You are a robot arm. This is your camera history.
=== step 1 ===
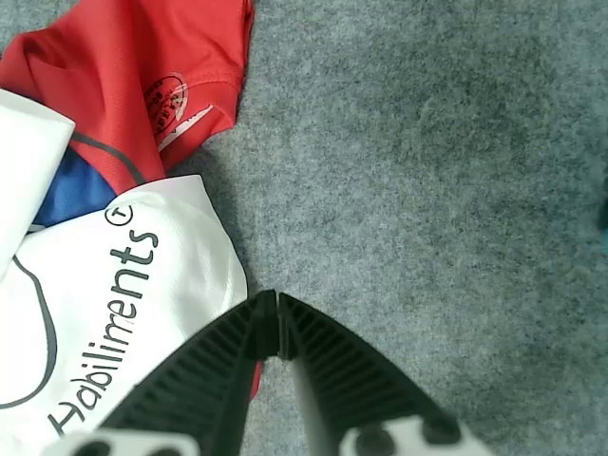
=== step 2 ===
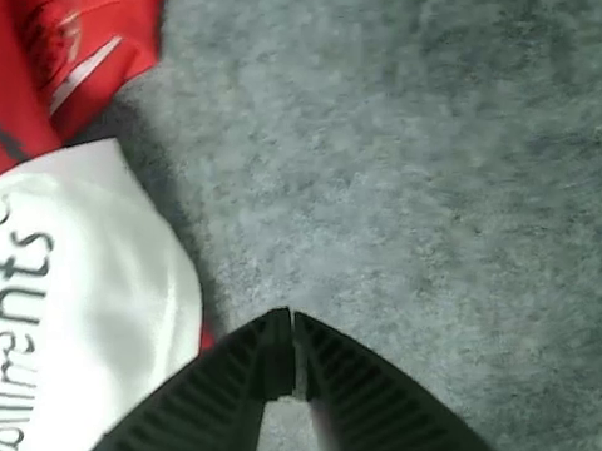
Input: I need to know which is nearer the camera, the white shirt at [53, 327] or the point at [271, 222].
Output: The white shirt at [53, 327].
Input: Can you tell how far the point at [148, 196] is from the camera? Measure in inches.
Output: 9.1 inches.
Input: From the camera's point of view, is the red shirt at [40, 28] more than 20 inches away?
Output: No.
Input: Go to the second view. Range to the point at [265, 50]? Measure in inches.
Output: 8.4 inches.
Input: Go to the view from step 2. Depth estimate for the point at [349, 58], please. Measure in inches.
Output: 8.4 inches.
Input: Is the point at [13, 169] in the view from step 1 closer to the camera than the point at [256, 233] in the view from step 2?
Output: Yes.
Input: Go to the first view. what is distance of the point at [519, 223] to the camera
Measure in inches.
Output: 9.1 inches.
